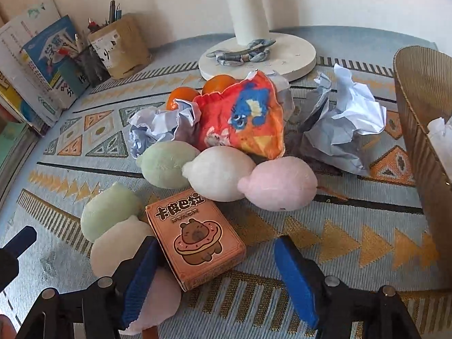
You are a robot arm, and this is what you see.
Prompt: Can you estimate how wide the orange card box actually is?
Options: 7.9 cm | 15.4 cm | 30.2 cm | 4.0 cm
Response: 4.0 cm

Prompt: longest dimension the plush popsicle at [284, 183]
Options: 3.8 cm | 6.3 cm
Response: 3.8 cm

Prompt: teleop here, will the plush popsicle at [284, 183] fit between the pads at 1 cm open?
Options: No | Yes
Response: No

Prompt: How far does the camera sit from the plush popsicle at [284, 183]?
Options: 27.1 cm | 9.4 cm | 15.9 cm
Response: 9.4 cm

